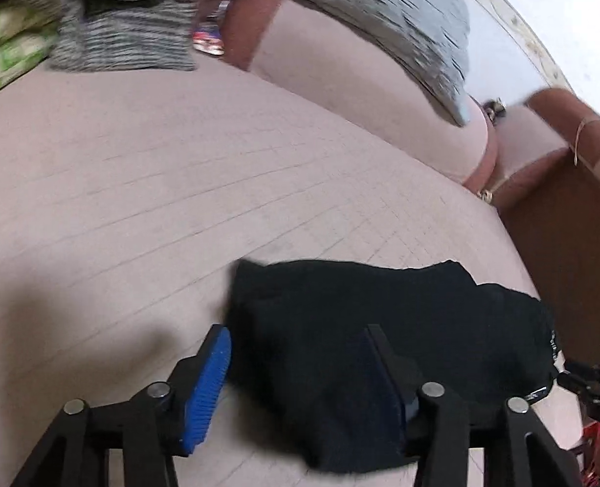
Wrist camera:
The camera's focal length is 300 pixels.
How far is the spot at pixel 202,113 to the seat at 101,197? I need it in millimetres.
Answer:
194 millimetres
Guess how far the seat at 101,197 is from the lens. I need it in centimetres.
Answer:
19.2 centimetres
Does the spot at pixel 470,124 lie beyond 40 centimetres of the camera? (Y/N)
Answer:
Y
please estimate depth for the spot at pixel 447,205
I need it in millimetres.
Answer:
555 millimetres
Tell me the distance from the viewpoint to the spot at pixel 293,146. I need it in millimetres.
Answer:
386 millimetres
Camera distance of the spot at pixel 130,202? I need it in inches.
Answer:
8.0 inches
